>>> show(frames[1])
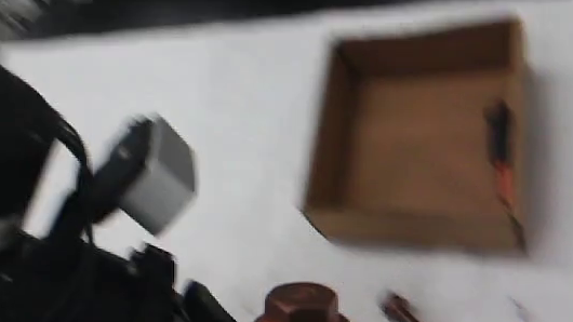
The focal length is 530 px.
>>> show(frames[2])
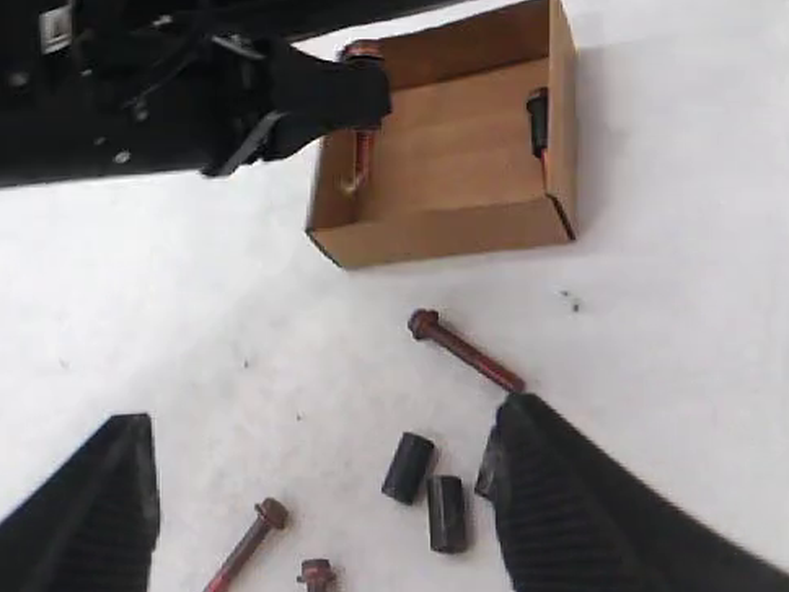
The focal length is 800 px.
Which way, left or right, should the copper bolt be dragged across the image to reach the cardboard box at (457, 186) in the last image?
right
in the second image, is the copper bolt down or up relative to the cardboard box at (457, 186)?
down
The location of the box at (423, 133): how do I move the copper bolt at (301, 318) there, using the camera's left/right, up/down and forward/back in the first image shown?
right: 107 mm, up: 83 mm, forward: 343 mm
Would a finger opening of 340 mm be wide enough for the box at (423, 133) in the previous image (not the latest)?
yep
